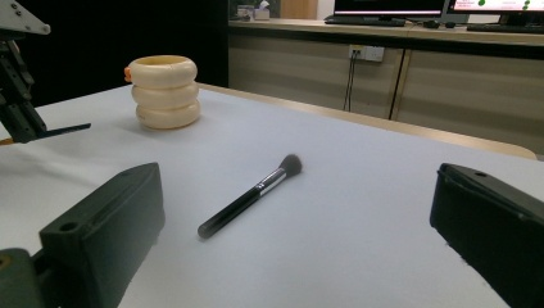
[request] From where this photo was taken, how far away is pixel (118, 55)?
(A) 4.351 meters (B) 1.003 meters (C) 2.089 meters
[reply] (B)
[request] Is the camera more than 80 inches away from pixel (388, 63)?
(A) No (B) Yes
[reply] (A)
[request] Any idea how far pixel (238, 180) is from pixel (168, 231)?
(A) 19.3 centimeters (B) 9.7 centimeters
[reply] (B)
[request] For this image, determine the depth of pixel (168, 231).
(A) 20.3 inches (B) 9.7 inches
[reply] (B)
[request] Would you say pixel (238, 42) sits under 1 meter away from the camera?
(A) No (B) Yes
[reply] (A)
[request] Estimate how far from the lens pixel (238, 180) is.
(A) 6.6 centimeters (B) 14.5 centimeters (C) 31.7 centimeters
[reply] (C)
